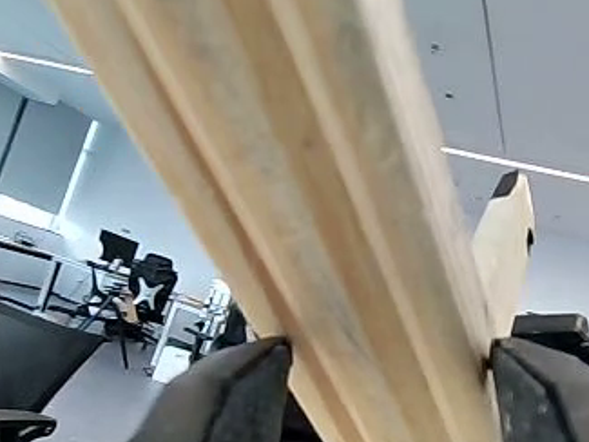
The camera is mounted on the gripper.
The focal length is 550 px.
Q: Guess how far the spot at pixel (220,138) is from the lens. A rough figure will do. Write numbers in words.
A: nine centimetres
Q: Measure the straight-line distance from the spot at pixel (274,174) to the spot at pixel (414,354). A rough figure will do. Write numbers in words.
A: four centimetres
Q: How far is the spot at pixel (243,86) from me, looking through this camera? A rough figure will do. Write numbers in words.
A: eight centimetres
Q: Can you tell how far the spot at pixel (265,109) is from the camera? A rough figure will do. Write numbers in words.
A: eight centimetres
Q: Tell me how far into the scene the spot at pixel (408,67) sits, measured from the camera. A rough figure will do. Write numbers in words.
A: nine centimetres
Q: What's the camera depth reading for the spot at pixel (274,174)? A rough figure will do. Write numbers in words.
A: nine centimetres
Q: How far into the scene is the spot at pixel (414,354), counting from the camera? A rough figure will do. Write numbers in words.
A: nine centimetres
